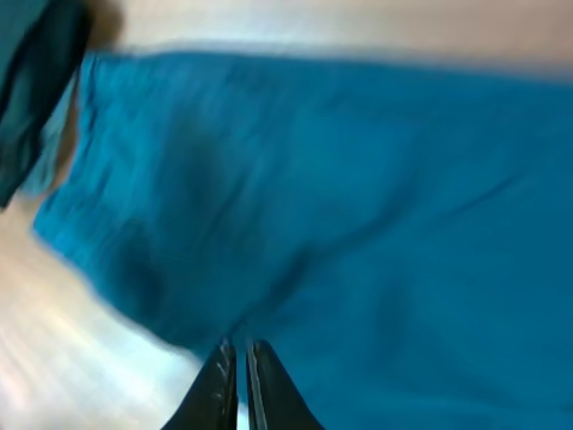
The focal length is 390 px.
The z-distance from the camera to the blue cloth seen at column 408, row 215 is 235 mm.
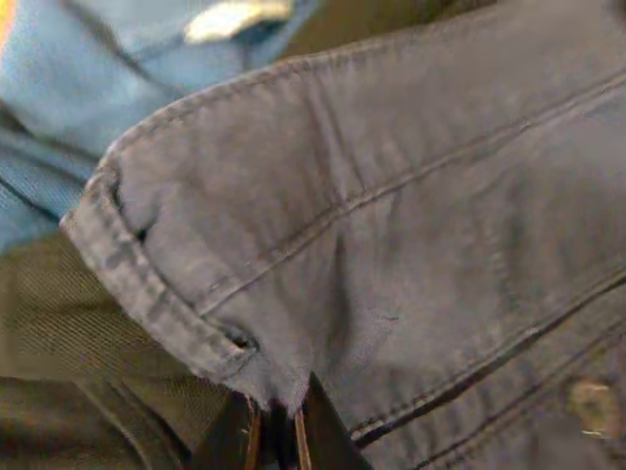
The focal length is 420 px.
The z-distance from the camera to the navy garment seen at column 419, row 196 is 140 mm.
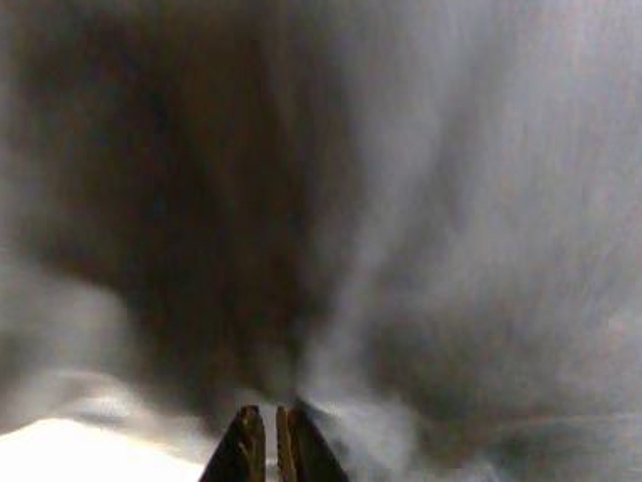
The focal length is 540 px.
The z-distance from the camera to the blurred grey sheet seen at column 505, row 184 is 87 mm.
